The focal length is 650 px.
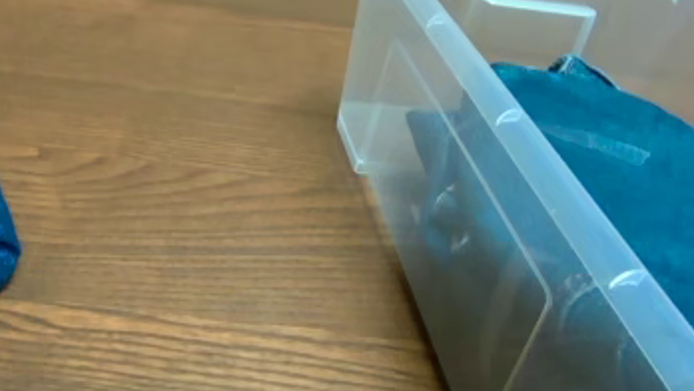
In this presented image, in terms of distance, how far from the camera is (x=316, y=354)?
0.306m

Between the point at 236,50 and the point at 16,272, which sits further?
the point at 236,50

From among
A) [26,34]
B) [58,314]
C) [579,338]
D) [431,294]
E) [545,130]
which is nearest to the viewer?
[579,338]

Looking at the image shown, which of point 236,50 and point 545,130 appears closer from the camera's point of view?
point 545,130

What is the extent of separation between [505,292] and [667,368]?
88mm

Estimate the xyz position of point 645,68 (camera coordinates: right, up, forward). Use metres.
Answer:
(0.213, 0.092, 0.516)

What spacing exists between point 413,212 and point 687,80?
0.273m

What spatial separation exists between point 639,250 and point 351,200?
0.523ft

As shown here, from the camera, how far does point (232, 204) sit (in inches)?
14.75

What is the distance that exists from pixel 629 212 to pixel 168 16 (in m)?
0.394

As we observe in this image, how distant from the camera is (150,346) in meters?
0.281

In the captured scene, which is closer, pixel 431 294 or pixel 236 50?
pixel 431 294

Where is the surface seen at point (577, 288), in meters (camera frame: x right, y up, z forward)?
(0.068, -0.028, 0.210)

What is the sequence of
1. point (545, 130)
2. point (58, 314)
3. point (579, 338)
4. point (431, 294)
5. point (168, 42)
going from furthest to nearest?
point (168, 42) → point (545, 130) → point (431, 294) → point (58, 314) → point (579, 338)

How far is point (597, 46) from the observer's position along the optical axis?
1.635 feet

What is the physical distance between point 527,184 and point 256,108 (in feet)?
0.883

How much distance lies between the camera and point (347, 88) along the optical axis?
449 millimetres

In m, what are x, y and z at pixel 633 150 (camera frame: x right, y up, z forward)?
(0.153, 0.024, 0.383)

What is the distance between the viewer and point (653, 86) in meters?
0.519

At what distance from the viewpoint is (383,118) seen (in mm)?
385

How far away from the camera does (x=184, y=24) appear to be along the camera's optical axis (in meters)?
0.542

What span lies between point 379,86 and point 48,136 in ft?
0.669

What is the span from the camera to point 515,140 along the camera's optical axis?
0.239 metres
